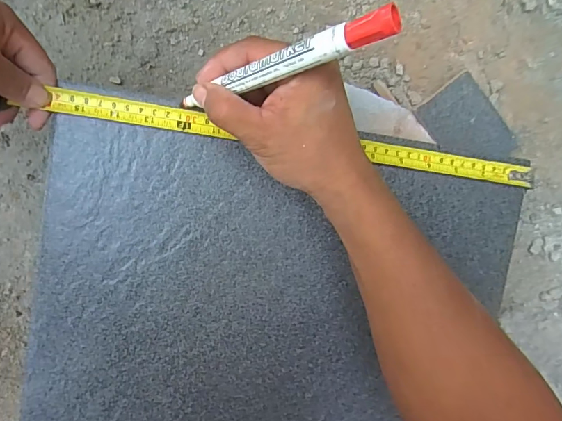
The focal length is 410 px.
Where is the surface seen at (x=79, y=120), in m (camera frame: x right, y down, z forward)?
(-0.149, -0.067, 0.279)

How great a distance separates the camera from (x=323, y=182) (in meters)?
0.266

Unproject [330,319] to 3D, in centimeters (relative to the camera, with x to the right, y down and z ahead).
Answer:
(3.9, 9.2, 35.4)

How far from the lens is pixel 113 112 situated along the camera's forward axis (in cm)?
28.4

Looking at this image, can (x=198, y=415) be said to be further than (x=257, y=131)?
Yes

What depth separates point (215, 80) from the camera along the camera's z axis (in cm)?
26.3

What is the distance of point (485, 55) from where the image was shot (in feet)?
1.529

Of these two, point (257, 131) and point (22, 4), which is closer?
point (257, 131)

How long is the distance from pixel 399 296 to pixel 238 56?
18.6 cm

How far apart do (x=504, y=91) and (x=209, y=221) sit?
36.0 centimetres

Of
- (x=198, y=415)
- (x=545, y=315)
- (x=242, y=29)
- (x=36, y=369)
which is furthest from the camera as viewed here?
(x=545, y=315)

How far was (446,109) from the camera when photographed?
44.5 cm

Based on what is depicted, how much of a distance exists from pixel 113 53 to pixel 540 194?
0.474m

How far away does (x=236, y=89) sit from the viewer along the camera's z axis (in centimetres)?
25.5

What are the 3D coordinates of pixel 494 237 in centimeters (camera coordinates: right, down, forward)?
(18.3, 2.3, 39.2)

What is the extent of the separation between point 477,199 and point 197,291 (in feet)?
0.833

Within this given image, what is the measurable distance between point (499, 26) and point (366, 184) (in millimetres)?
326

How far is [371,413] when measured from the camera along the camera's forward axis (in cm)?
37.7

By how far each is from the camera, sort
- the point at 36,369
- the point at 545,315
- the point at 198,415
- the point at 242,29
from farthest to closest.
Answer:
the point at 545,315 > the point at 242,29 > the point at 198,415 > the point at 36,369

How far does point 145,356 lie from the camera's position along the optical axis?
1.023ft

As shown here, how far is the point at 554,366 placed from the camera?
502 millimetres

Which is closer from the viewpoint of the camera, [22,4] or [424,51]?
[22,4]

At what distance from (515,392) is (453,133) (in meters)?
0.263
